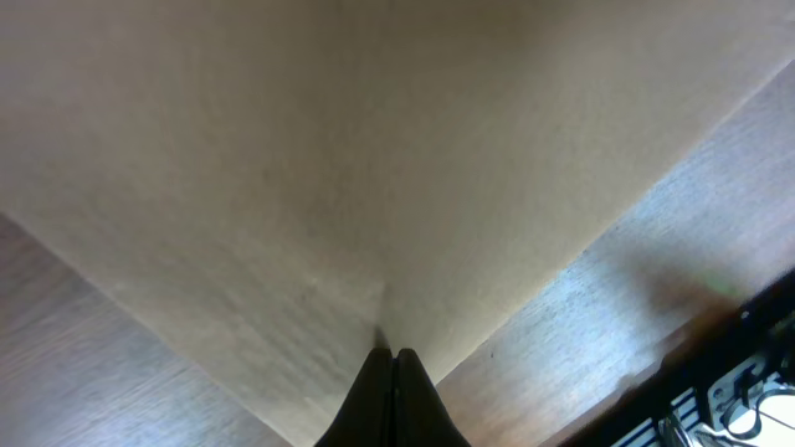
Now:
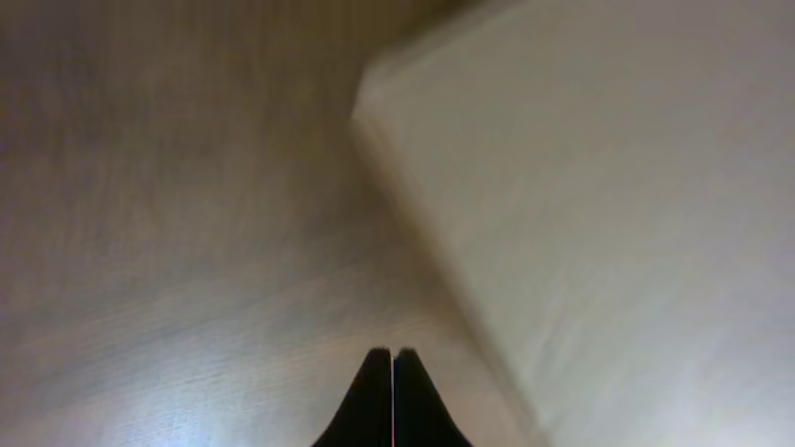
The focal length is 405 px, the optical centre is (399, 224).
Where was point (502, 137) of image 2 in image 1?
[211, 70]
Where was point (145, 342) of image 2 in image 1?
out of view
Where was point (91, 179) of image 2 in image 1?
out of view
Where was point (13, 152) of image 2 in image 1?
out of view
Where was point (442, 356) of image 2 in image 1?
[234, 275]
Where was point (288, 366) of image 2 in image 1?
[91, 323]
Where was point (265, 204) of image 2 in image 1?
out of view
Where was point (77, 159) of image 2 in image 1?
out of view
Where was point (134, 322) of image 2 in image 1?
out of view
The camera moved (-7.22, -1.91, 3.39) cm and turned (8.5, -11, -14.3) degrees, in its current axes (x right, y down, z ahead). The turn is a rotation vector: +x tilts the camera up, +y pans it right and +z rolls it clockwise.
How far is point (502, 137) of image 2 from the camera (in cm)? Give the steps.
Match in image 1: (211, 70)
Lens distortion: small
Corrected for the turn = (211, 70) rotated by (-8.5, 11, 14.3) degrees = (336, 114)
Shift in x = 336 - 502 = -166 px
Pixels from centre = 336 - 399 = -63 px
Depth = (focal length · move right - pixels from centre · move ahead) / shift = (405 · (-7.22) - (-63) · 3.39) / (-166) = (-2924.1 - (-213.57)) / (-166) = -2710.53 / (-166) = 16.3 cm
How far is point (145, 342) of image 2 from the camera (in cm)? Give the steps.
Match in image 1: out of view, so can't triangulate
Estimated depth ≈ 17.2 cm
